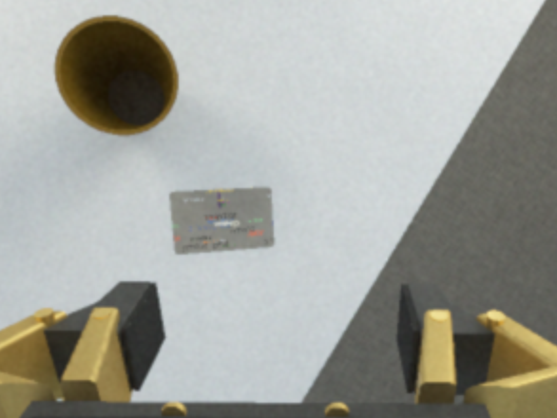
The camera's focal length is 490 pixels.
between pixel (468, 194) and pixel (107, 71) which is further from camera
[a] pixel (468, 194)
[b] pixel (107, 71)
a
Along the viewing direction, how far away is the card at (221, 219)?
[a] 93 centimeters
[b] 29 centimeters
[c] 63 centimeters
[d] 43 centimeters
d
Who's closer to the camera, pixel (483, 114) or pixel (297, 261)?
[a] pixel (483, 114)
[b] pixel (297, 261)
b
